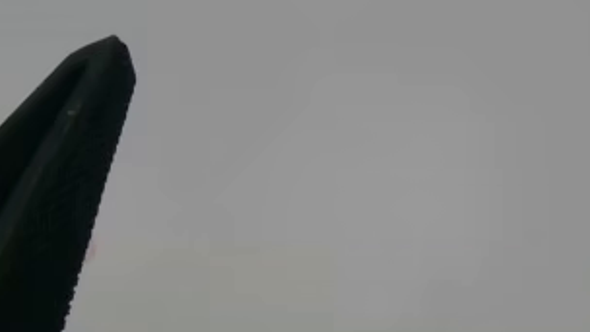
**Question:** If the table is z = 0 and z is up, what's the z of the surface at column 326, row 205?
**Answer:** 0.0 centimeters

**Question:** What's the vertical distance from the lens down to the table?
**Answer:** 22.1 centimeters

